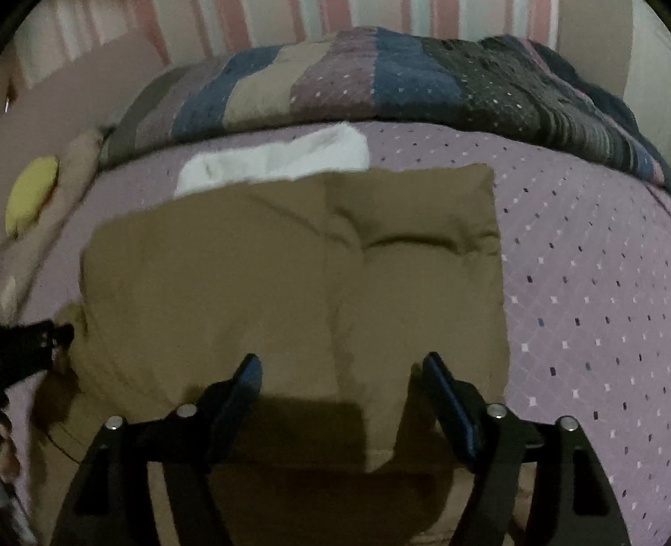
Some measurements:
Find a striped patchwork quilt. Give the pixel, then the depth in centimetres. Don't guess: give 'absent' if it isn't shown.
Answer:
(384, 83), 41.6 centimetres
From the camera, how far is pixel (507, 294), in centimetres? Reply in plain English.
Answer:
Measured from the camera, pixel (507, 294) is 23.6 centimetres away.
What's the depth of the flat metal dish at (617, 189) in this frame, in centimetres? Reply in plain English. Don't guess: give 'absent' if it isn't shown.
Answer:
absent
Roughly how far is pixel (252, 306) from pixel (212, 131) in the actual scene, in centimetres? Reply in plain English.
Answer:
A straight line from pixel (252, 306) to pixel (212, 131) would be 54.1 centimetres long.
